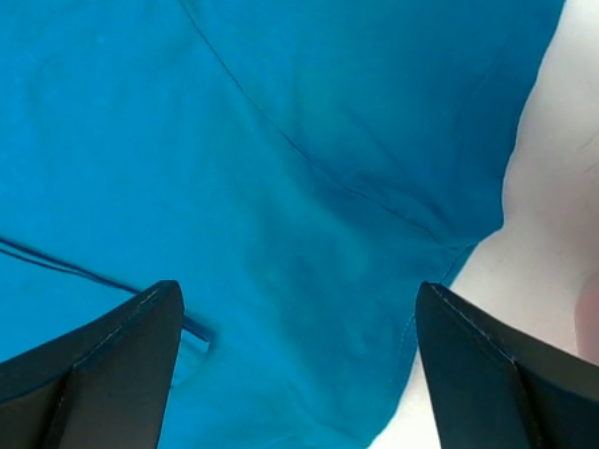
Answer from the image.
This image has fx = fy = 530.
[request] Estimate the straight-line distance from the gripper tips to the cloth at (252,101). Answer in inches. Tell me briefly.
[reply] approx 3.5 in
